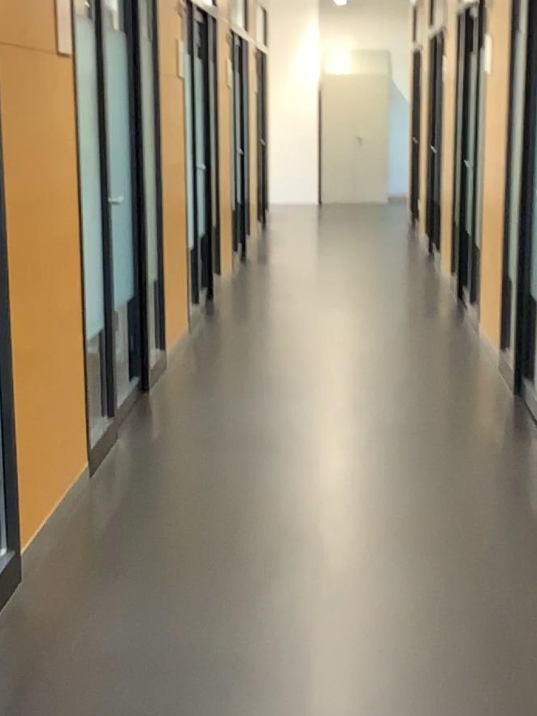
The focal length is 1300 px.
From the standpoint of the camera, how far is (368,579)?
3.89 meters

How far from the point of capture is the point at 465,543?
13.8 ft

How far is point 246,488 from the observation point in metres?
4.77

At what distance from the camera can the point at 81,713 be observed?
305cm

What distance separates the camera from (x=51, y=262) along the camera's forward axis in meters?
4.05

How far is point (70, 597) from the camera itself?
379 cm

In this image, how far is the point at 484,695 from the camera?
313 centimetres

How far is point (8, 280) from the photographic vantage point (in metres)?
3.79
